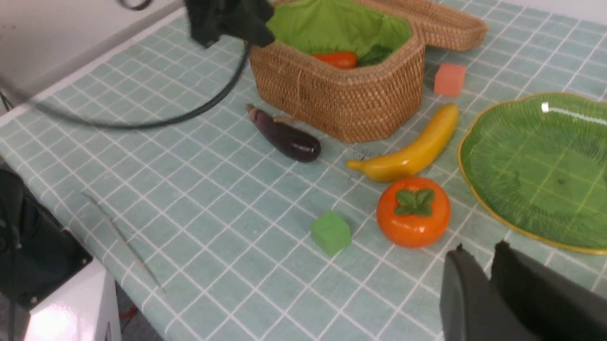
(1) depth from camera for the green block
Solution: Approximately 50.3 cm.
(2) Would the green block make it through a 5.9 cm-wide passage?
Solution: yes
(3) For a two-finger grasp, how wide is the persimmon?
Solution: Looks like 8.2 cm.
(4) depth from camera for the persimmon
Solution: It's 47.3 cm away.
